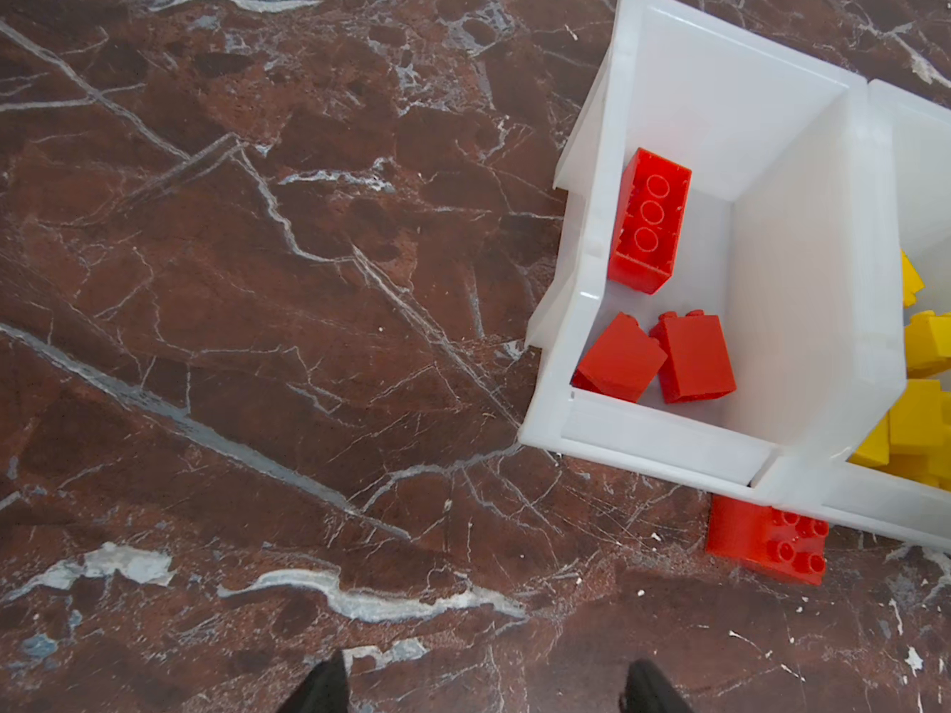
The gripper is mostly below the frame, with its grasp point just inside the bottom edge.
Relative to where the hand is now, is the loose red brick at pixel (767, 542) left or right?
right
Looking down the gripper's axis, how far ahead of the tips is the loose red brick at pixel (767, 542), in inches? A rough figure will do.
4 inches
